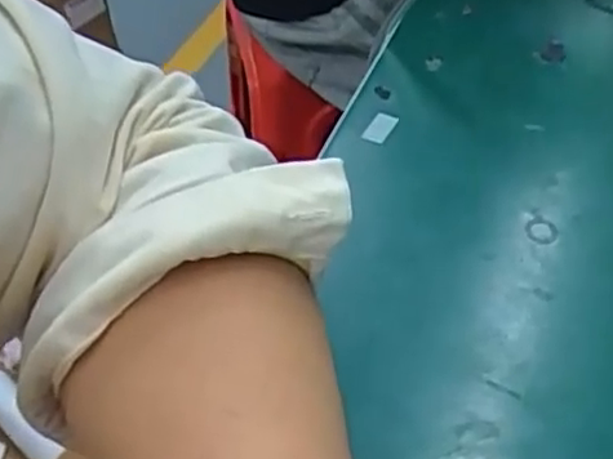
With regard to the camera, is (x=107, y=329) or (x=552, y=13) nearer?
(x=107, y=329)

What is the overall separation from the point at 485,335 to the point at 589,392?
0.156 ft

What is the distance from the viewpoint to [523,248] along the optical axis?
35.2cm

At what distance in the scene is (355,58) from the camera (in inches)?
29.46

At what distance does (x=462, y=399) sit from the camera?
30.7 cm

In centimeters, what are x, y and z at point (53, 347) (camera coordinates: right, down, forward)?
(-7.5, 3.6, 25.9)

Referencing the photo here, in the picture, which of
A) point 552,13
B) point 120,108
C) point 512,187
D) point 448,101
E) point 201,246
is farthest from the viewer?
point 552,13

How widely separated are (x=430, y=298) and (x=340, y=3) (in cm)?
45.5

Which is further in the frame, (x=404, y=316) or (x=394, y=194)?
(x=394, y=194)

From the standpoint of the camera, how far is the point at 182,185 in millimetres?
273

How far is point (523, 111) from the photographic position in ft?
1.33

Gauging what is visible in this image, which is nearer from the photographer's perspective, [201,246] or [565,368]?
[201,246]

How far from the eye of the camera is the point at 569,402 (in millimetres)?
301

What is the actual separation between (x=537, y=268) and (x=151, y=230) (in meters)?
0.17

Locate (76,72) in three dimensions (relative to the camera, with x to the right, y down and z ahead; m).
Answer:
(-0.075, -0.052, 0.283)

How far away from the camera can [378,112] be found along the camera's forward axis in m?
0.41

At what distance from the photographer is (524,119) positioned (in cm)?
39.8

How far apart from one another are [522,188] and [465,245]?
0.140 ft

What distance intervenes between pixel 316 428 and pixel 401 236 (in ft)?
0.48

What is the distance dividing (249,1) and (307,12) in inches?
3.03

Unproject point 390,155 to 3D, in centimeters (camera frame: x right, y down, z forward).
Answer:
(4.3, -3.7, 40.2)

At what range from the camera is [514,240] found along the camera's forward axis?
0.35 metres

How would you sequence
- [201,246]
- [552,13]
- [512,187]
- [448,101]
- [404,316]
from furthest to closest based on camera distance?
[552,13] → [448,101] → [512,187] → [404,316] → [201,246]
